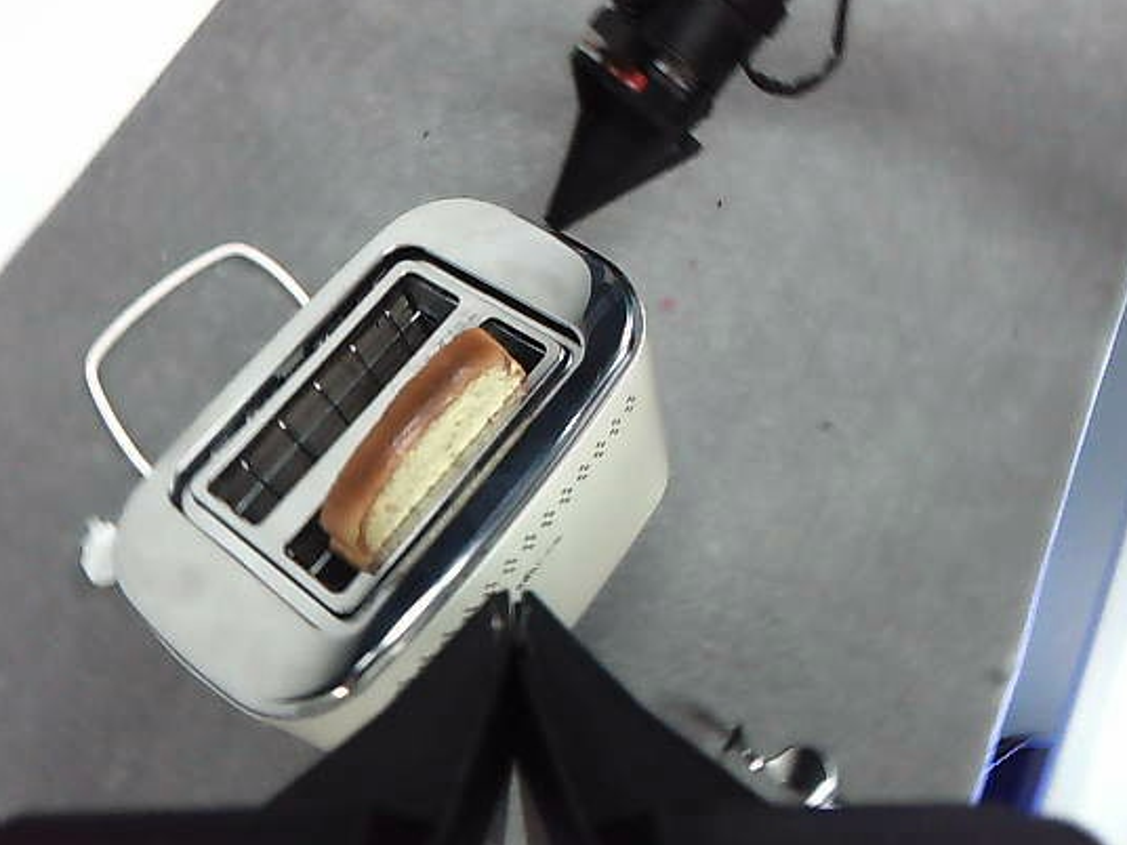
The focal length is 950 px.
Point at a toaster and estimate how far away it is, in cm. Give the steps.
Position in the image: (228, 566)
Endpoints: (205, 679), (630, 284)
Size in pixels = √((630 − 205)² + (679 − 284)²) = 580 px
True size ≈ 24.4 cm
Distance from the camera = focal length × true size / size in pixels = 950 × 24.4 / 580 = 40.0 cm
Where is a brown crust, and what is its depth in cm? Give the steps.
Position in the image: (476, 354)
Endpoints: (334, 548), (486, 334)
Size in pixels = √((486 − 334)² + (548 − 334)²) = 262 px
True size ≈ 10.4 cm
Distance from the camera = focal length × true size / size in pixels = 950 × 10.4 / 262 = 37.7 cm
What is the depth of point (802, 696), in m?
0.499
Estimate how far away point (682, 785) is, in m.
0.081
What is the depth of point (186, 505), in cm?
42.3
